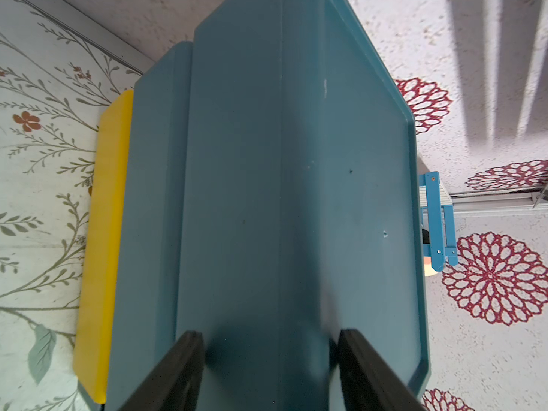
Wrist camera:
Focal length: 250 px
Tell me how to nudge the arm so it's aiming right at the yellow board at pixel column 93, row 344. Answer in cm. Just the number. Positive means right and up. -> -12.3, -6.9
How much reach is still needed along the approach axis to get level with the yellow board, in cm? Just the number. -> 4.7
